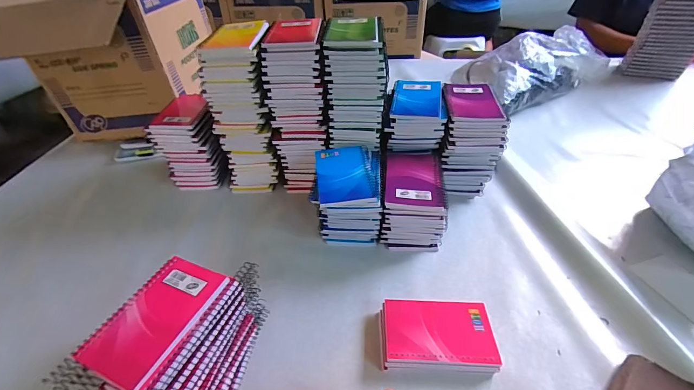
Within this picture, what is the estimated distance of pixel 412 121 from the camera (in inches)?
21.89

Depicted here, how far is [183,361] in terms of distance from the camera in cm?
31.8

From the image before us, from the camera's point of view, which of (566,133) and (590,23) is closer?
(566,133)

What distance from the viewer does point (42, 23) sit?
2.186 feet

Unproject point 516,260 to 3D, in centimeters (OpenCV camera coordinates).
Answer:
(26.5, 10.3, 53.1)

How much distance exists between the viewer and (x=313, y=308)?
0.479m

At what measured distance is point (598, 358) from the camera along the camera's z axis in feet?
1.363

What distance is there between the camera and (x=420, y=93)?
61.0 cm

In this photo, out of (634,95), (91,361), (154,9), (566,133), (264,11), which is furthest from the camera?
(264,11)

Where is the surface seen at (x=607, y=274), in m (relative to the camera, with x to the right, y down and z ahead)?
(0.373, 0.114, 0.490)

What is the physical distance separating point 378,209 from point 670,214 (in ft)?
1.511

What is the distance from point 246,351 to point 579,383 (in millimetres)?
393

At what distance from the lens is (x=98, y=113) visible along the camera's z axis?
2.485ft

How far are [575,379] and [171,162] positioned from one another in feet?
2.396

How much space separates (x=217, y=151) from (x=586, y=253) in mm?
667

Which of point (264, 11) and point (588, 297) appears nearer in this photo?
point (588, 297)

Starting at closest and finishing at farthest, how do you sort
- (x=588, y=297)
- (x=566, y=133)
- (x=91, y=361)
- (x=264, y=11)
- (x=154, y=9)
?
1. (x=91, y=361)
2. (x=588, y=297)
3. (x=154, y=9)
4. (x=566, y=133)
5. (x=264, y=11)

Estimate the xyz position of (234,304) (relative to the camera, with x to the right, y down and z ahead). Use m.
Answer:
(-0.129, 0.125, 0.379)

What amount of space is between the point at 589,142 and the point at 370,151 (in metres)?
0.554

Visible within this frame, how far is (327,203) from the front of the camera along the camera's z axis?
18.52 inches

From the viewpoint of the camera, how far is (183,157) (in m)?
0.663

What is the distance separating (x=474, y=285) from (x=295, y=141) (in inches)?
14.95

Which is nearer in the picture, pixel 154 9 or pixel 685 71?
pixel 154 9
